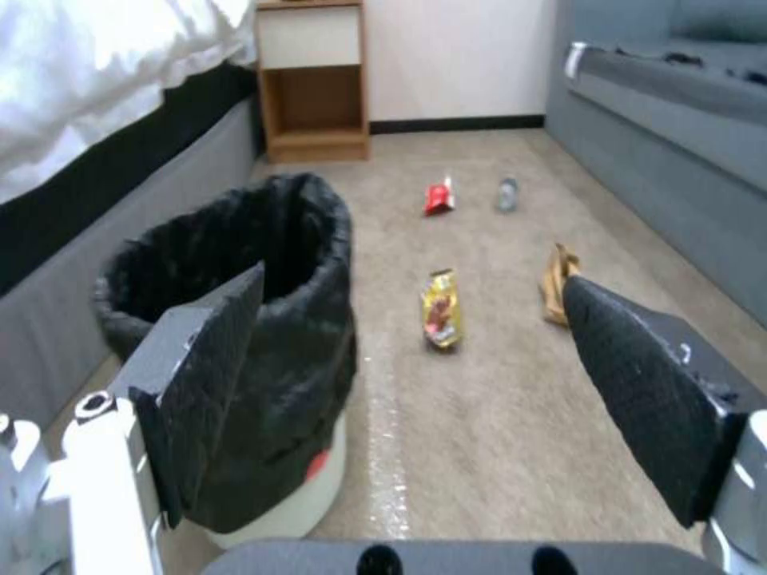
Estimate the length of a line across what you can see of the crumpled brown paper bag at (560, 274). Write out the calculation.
Actual span ≈ 15.2 cm
Opposite edges: (550, 321), (567, 247)
Apparent span = √((567 - 550)² + (321 - 247)²) = 76 px
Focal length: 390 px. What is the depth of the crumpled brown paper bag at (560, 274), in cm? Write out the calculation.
Distance from the camera = focal length · actual span / apparent span = 390 · 15.2 / 76 = 78.0 cm
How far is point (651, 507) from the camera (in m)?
0.49
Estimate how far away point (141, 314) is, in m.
0.44
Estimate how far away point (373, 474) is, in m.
0.54
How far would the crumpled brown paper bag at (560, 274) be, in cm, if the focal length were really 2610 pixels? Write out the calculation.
Distance from the camera = focal length · actual span / apparent span = 2610 · 15.2 / 76 = 522.0 cm
